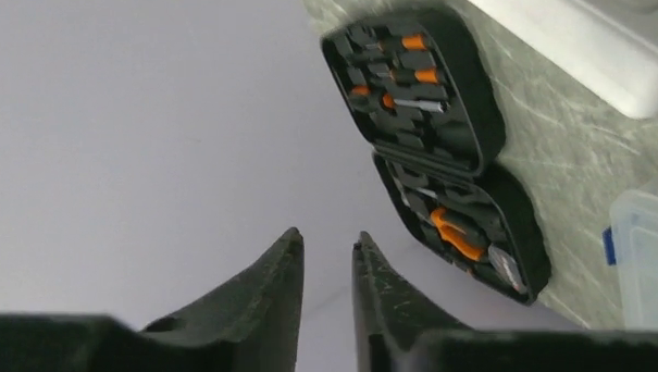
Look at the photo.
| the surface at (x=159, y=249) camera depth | 633 mm |
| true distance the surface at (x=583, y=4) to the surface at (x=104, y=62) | 547 mm |
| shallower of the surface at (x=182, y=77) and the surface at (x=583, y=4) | the surface at (x=583, y=4) |
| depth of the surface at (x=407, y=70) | 415 mm |
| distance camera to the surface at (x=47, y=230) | 581 mm |
